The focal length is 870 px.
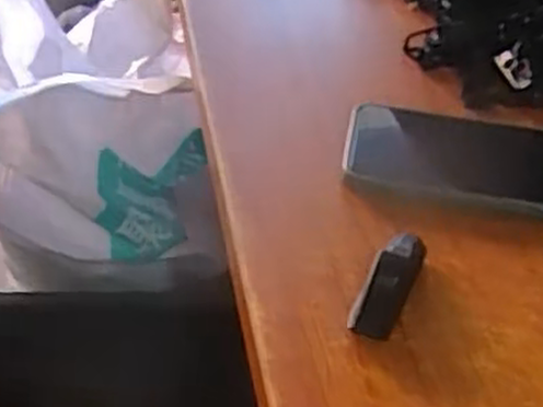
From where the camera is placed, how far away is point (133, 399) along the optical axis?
3.007 ft

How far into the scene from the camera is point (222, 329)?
0.837m

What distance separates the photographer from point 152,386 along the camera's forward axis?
0.899m

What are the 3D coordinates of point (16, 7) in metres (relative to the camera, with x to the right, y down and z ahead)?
(-0.216, -0.167, 0.735)

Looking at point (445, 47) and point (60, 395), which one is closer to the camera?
point (445, 47)

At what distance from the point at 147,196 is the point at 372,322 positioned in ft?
1.602

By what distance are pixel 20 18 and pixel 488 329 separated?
0.501 meters

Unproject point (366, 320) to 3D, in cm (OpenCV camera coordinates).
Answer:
(4.6, 5.7, 42.4)

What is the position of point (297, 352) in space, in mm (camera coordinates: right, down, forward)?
(12, 72, 415)

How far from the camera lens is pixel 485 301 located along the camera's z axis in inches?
17.78

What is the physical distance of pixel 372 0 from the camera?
0.710 metres

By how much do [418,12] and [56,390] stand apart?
0.534 m

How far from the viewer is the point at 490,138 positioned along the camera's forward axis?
1.881 ft

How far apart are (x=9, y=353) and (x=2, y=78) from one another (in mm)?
328

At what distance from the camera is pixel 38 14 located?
74.6cm

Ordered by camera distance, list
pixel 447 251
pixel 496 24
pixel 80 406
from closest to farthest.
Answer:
pixel 447 251 → pixel 496 24 → pixel 80 406

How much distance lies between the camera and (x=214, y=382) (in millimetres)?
894

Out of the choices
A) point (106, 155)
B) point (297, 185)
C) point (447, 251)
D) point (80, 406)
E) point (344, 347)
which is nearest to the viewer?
point (344, 347)

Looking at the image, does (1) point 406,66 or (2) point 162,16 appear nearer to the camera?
(1) point 406,66

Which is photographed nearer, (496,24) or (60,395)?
(496,24)

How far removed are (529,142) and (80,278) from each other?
54.8 centimetres

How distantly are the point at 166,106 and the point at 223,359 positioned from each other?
0.882ft

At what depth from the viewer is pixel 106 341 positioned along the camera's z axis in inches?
33.51
